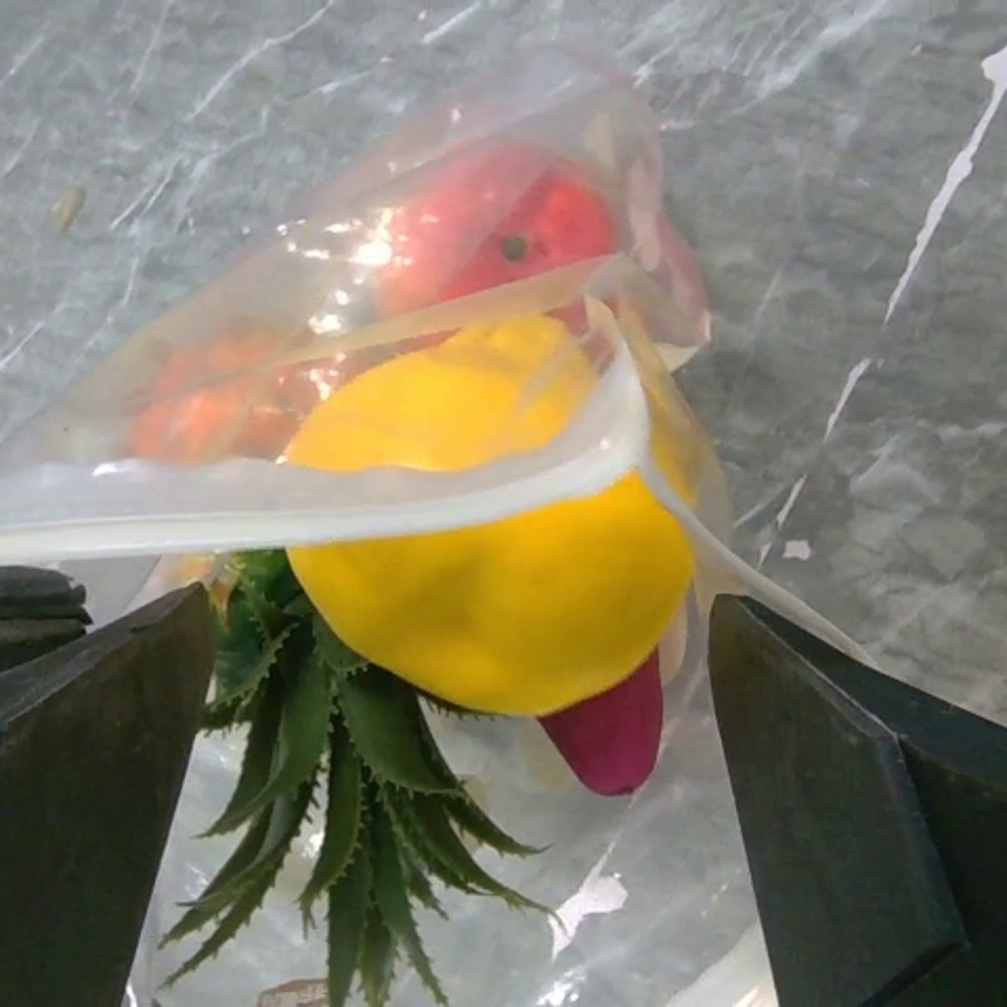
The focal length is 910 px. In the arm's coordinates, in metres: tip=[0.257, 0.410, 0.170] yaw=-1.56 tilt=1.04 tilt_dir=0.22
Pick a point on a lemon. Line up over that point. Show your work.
Lemon: at (515, 609)
Where the gripper would land: (474, 613)
Gap right in the picture ≈ 0.006 m
Gap up in the picture ≈ 0.001 m
Picture right, in the arm's axes = (cos(yaw), sin(yaw)) = (cos(-1.56), sin(-1.56)) = (0.011, -1.000)
Picture up, in the arm's axes = (-sin(yaw), cos(yaw)) = (1.000, 0.011)
Move = gap right × picture right + gap up × picture up = 0.006 × (0.011, -1.000) + 0.001 × (1.000, 0.011) = (0.001, -0.006) m
Target = tip + move = (0.257, 0.410) + (0.001, -0.006) = (0.258, 0.404) m
Distance to move = √(0.001² + (-0.006)²) = 0.006 m
Lined up to begin with (within 0.02 m)? 0.006 < 0.02, so yes
